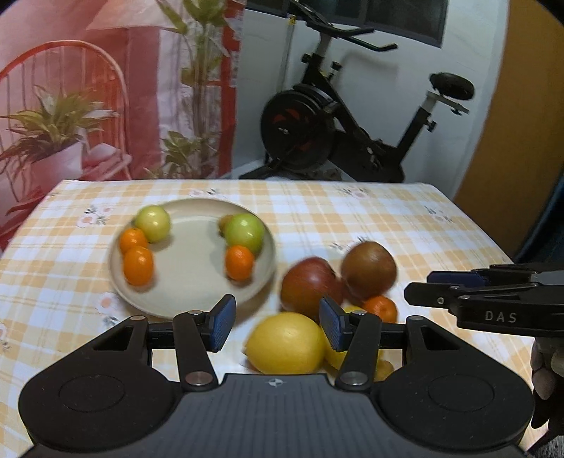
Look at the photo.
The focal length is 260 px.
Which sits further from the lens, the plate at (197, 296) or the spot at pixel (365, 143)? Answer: The spot at pixel (365, 143)
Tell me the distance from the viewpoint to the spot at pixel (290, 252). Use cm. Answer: 33.9 cm
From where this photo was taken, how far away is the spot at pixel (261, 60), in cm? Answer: 127.7 cm
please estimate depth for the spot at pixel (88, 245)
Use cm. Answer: 29.8 cm
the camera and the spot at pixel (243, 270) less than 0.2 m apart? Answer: No
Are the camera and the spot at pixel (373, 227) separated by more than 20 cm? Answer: Yes
